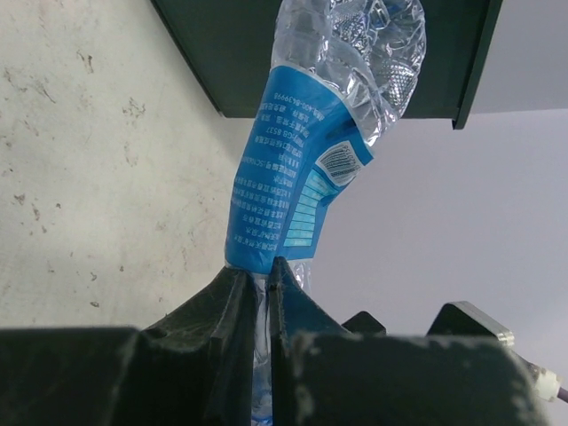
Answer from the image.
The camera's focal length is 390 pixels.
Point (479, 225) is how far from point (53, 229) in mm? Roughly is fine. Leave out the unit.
796
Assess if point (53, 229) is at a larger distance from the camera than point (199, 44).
no
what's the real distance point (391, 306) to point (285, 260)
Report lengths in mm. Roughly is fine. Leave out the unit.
732
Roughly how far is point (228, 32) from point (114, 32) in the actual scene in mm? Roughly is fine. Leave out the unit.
124
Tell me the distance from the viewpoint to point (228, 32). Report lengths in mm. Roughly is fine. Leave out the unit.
426
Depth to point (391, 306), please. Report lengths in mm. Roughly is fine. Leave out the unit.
803
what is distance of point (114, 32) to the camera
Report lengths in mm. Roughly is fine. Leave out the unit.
356
